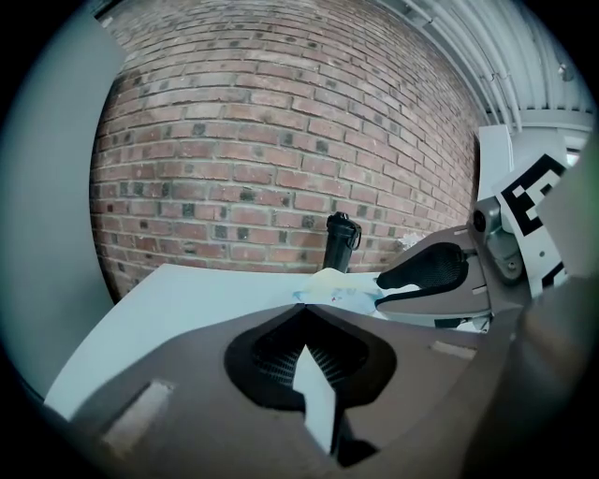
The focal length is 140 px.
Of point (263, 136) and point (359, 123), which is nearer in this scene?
point (263, 136)

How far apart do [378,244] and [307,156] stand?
418 millimetres

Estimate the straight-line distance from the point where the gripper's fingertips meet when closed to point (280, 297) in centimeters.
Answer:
23.5

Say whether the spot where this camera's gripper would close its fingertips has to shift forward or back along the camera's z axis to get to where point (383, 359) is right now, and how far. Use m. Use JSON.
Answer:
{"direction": "back", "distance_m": 0.069}

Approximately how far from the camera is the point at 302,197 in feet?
1.32

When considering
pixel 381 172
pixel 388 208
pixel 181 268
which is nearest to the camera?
pixel 181 268

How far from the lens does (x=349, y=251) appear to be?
14.36 inches

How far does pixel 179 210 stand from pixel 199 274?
193 mm

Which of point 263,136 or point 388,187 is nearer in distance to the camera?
point 263,136

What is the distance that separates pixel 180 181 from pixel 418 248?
529mm

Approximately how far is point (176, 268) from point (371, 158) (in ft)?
2.31

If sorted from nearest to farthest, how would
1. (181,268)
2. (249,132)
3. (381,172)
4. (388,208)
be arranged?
(249,132)
(181,268)
(381,172)
(388,208)

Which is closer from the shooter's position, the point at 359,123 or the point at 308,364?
the point at 308,364

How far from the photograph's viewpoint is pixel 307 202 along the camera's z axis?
41.0 cm

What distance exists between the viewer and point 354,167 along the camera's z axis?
409 mm

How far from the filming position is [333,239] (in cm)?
36.3

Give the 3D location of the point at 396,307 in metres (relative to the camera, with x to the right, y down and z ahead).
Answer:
(0.087, 0.063, 0.107)

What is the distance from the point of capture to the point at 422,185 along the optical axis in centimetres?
49.7

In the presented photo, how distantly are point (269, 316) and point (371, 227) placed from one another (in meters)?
0.50

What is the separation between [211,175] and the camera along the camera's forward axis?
32.5 cm

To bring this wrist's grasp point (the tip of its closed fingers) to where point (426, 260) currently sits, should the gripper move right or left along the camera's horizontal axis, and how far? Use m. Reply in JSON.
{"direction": "right", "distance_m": 0.125}

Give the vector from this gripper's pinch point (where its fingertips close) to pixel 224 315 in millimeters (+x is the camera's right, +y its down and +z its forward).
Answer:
(-158, 97, 126)

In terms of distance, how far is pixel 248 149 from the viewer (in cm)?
32.9

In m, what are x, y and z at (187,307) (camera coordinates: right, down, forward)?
(-0.232, 0.141, 0.226)

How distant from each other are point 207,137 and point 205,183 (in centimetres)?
13.1

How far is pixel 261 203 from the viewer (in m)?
0.38

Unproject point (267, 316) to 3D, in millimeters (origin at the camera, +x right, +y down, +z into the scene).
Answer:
(-22, 50, 83)
